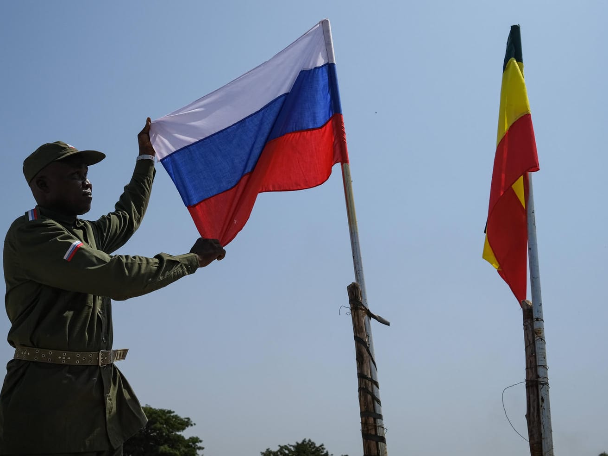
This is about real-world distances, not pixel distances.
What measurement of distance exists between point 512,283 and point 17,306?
5147 millimetres

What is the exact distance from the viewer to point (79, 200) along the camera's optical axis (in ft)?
14.2

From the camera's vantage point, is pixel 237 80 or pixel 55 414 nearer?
pixel 55 414

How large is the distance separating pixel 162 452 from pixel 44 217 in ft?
97.2

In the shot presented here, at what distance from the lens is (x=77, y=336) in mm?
3914

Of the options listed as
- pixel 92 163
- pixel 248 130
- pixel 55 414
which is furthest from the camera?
pixel 248 130

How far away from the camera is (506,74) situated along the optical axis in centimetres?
770

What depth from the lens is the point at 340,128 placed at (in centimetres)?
617

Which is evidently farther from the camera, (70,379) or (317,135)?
(317,135)

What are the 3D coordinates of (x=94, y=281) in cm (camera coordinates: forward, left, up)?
(375, 117, -30)

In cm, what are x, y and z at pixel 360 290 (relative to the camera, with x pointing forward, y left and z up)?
(538, -44, -49)

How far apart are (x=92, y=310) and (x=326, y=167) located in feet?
9.33

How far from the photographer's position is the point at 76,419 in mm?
3754

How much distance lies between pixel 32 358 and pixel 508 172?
5.22 m

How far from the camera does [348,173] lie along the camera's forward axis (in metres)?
5.89

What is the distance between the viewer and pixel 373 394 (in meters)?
5.14

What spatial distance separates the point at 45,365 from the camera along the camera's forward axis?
382cm

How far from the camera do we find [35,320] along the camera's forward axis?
3836mm

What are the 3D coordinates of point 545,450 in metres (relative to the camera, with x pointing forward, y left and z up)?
(6.65, -2.30, -2.13)

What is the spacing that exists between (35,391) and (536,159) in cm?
536

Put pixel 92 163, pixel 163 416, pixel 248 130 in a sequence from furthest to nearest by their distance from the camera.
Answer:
pixel 163 416 > pixel 248 130 > pixel 92 163

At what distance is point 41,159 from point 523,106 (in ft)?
16.8
